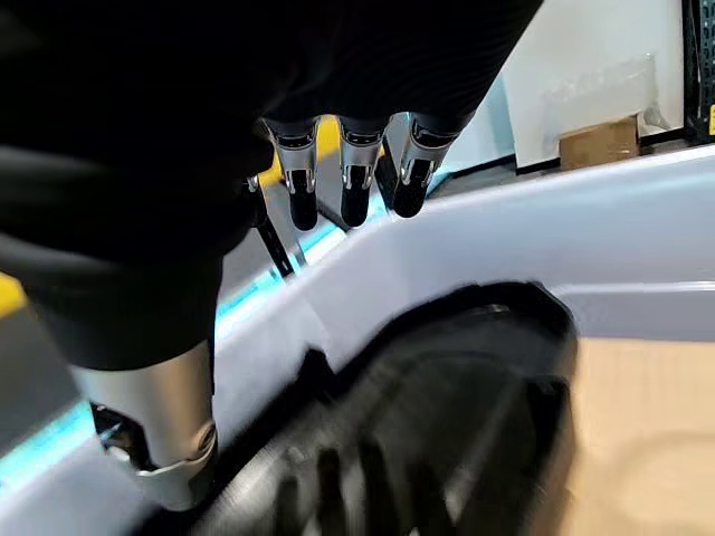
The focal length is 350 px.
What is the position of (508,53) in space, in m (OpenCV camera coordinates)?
(0.033, -0.047, 0.071)

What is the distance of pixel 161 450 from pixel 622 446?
173 mm

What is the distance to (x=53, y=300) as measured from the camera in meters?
0.052

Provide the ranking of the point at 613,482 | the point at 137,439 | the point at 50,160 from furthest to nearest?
the point at 613,482 → the point at 137,439 → the point at 50,160

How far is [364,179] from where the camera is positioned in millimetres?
163

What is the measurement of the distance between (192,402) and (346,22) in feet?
0.244

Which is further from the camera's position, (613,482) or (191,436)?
(613,482)

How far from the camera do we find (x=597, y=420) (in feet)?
0.519

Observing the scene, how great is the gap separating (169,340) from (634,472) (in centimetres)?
17.4

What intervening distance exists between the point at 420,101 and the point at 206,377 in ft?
0.245

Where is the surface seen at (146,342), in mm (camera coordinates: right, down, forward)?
(-33, 10, 60)

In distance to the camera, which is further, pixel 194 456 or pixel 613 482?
pixel 613 482

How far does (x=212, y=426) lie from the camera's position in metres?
0.080

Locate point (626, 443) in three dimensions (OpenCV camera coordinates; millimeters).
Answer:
(118, 66, 145)

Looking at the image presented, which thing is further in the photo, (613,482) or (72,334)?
(613,482)

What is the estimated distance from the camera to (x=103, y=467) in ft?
0.572

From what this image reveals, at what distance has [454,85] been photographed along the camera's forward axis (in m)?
0.073

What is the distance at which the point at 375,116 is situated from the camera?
0.080m

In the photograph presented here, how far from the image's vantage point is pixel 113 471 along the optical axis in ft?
0.580

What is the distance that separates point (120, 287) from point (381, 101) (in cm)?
6.2

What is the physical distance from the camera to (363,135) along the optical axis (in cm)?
13.1

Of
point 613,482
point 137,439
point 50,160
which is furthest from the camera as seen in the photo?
point 613,482
